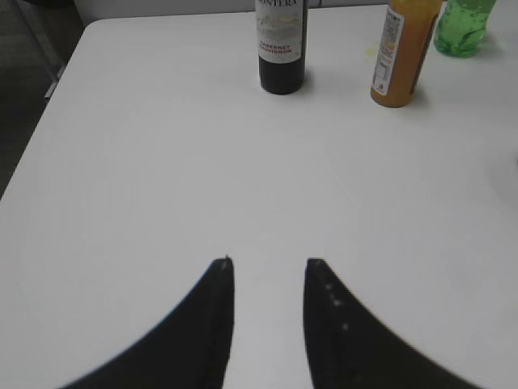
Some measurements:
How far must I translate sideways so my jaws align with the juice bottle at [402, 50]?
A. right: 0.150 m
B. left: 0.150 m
A

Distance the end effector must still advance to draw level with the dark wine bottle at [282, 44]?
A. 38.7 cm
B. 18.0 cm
A

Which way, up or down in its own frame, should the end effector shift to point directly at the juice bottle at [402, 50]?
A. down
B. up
B

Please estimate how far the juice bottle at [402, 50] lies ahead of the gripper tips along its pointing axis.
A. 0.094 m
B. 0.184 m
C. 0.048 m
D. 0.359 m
D

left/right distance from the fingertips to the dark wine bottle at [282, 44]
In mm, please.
Right: 19 mm.

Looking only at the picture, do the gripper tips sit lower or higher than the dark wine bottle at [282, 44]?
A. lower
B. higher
A

